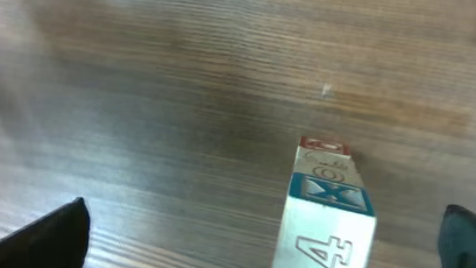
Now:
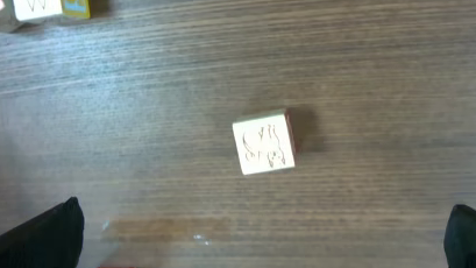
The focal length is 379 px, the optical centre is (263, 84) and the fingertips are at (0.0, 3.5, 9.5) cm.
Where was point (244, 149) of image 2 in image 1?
out of view
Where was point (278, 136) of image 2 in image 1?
out of view
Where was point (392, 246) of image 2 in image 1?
out of view
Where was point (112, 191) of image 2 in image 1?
[344, 57]
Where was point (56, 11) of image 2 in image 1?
out of view
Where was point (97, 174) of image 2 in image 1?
[332, 34]
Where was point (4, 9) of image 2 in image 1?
out of view
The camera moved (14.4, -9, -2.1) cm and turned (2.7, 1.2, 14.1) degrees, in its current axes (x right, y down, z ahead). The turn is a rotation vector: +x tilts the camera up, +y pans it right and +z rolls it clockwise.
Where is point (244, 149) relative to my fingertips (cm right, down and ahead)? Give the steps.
Match in image 1: out of view, so can't triangulate
Depth ≈ 21.1 cm
Right of the camera = (x - centre x) · depth / focal length = (244 - 263) · 21.1 / 379 = -1.1 cm
Down from the camera = (y - centre y) · depth / focal length = (149 - 84) · 21.1 / 379 = 3.6 cm
From the fingertips = (right, down, depth) - fingertips = (-1.1, 3.6, 21.1) - (0.0, 3.5, 9.5) = (-1.1, 0.1, 11.6) cm
Between the fingers? no
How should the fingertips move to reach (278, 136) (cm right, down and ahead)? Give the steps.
Match in image 1: out of view, so can't triangulate
Depth ≈ 20.8 cm
Right of the camera = (x - centre x) · depth / focal length = (278 - 263) · 20.8 / 379 = 0.8 cm
Down from the camera = (y - centre y) · depth / focal length = (136 - 84) · 20.8 / 379 = 2.9 cm
From the fingertips = (right, down, depth) - fingertips = (0.8, 2.9, 20.8) - (0.0, 3.5, 9.5) = (0.8, -0.6, 11.3) cm
Between the fingers? no
